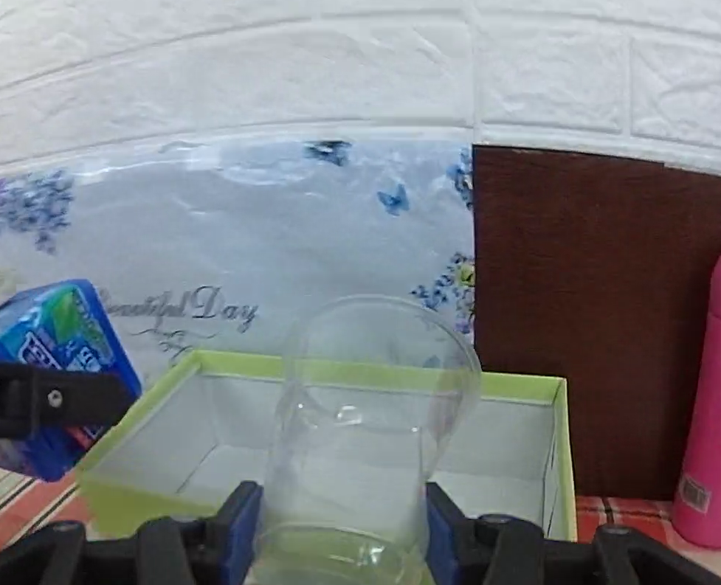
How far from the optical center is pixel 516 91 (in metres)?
0.33

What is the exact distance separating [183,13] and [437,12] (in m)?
0.19

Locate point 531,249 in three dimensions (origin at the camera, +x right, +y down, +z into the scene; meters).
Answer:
(0.109, -0.029, 0.339)

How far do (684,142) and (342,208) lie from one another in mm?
237

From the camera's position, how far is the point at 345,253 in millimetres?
370

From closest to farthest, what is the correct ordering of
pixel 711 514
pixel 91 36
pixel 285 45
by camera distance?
pixel 711 514 < pixel 285 45 < pixel 91 36

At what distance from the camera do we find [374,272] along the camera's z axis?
1.212 ft

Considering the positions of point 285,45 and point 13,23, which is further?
point 13,23

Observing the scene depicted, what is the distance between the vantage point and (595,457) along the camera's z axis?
36.7cm

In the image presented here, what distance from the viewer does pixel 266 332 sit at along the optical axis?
0.40 meters

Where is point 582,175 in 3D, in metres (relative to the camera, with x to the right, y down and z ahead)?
(0.137, -0.076, 0.318)

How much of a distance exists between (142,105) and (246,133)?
0.323 feet

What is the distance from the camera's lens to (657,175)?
0.30m

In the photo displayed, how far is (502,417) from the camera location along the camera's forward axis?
0.36 m

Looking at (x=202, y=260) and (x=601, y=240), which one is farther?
(x=202, y=260)

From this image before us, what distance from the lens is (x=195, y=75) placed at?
38.3 centimetres

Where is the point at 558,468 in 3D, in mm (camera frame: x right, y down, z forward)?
(111, 95, 281)

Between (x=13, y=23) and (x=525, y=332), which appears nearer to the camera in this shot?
(x=525, y=332)

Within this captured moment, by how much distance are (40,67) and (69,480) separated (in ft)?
1.22

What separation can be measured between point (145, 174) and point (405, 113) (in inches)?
7.78

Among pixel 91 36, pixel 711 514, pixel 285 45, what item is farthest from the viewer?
pixel 91 36

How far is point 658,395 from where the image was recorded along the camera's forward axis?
0.34 meters

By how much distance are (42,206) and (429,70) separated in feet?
1.11
